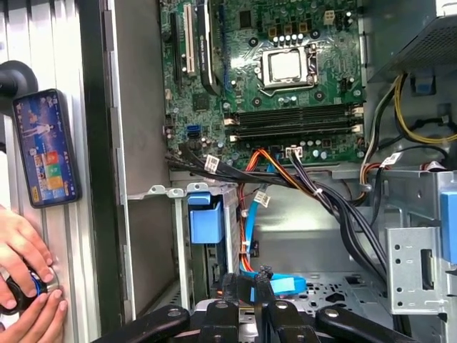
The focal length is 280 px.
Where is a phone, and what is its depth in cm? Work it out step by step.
Pixel: (40, 116)
Endpoints: (36, 93), (56, 205)
Span in pixels = sqrt((56 - 36)^2 + (205 - 93)^2) = 114 px
Real span ≈ 16.5 cm
Distance = focal length * real span / span in pixels = 280 * 16.5 / 114 = 40.5 cm
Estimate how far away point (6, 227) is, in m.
0.40
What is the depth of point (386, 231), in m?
0.20
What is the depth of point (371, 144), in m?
0.32
